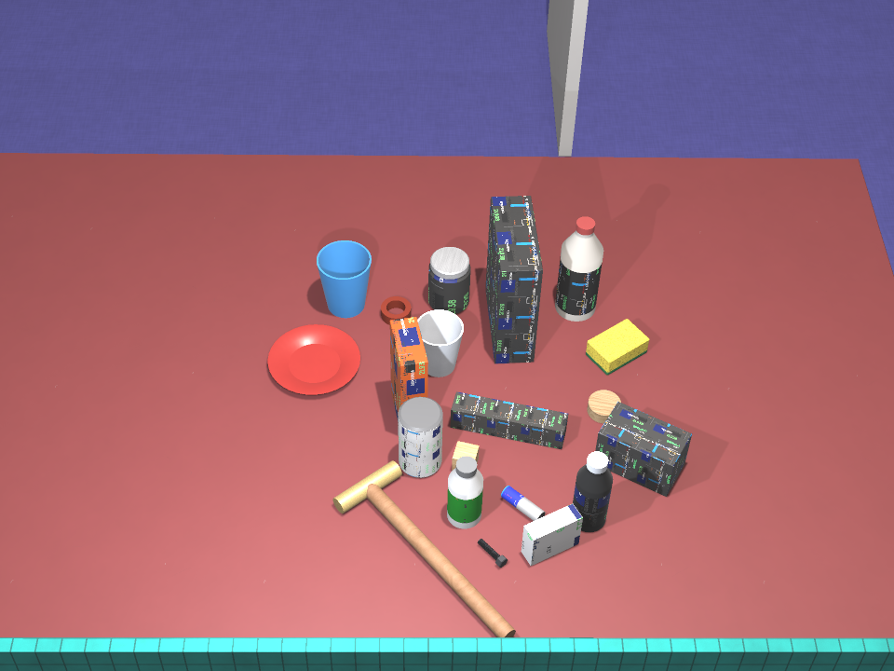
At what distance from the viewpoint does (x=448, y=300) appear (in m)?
2.33

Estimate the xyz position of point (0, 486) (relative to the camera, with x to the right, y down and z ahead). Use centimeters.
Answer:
(-67.3, 22.7, 211.8)

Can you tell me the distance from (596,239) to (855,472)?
54.1 cm

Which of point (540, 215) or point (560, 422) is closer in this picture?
point (560, 422)

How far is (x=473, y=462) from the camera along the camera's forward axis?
2007 mm

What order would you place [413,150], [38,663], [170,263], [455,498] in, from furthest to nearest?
[413,150] → [170,263] → [455,498] → [38,663]

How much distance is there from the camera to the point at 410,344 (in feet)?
6.86

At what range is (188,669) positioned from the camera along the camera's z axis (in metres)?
1.78

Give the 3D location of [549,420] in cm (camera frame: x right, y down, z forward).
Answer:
(15.8, 13.1, 216.1)

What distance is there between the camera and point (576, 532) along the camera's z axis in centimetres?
203.9

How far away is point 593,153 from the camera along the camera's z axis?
3789 mm

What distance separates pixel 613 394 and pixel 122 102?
216.0 cm

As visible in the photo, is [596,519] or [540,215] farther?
[540,215]

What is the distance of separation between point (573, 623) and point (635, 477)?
26.7cm

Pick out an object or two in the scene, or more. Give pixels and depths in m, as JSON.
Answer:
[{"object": "bottle", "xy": [465, 494], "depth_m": 2.016}]

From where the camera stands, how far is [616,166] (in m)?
2.62

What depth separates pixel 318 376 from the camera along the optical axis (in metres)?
2.27

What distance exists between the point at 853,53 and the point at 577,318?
2.15 metres
